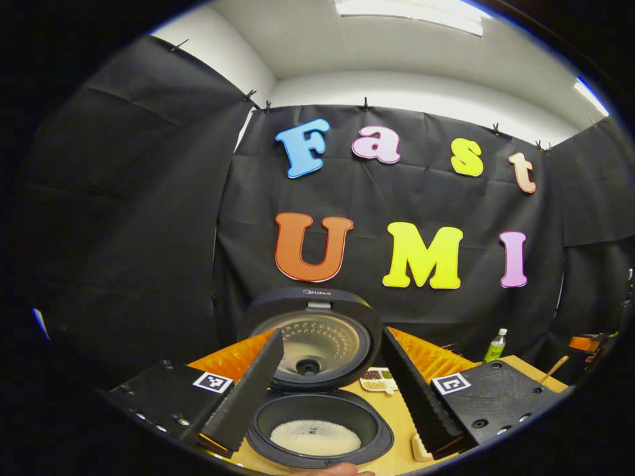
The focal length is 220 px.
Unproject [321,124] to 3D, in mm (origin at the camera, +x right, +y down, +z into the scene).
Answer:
(5, -641, 914)

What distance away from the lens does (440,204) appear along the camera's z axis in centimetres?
74.1

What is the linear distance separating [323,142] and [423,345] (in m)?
0.984

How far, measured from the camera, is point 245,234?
86.0cm

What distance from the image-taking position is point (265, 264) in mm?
838

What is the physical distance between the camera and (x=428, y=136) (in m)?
0.781

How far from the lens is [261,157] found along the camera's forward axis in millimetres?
924

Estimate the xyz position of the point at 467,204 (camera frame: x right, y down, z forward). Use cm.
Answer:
(62.3, -16.4, 71.0)

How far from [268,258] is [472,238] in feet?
2.783

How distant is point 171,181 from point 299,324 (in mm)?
753

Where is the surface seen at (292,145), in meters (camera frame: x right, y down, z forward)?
(-0.129, -0.504, 0.921)

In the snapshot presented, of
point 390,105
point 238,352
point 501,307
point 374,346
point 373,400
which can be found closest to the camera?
point 238,352

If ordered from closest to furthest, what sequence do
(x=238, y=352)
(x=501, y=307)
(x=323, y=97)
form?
(x=238, y=352) → (x=501, y=307) → (x=323, y=97)

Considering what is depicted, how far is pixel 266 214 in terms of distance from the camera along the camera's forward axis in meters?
0.883

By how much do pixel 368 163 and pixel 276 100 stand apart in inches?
49.05

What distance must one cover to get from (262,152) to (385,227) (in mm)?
698

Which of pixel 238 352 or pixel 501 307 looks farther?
pixel 501 307

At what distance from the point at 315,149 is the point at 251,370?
0.982m

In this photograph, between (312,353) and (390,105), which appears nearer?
(312,353)

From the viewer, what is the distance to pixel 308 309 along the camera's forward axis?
237 millimetres

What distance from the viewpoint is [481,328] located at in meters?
0.622

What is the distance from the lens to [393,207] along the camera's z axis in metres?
0.789

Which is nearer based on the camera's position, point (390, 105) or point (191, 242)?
point (191, 242)
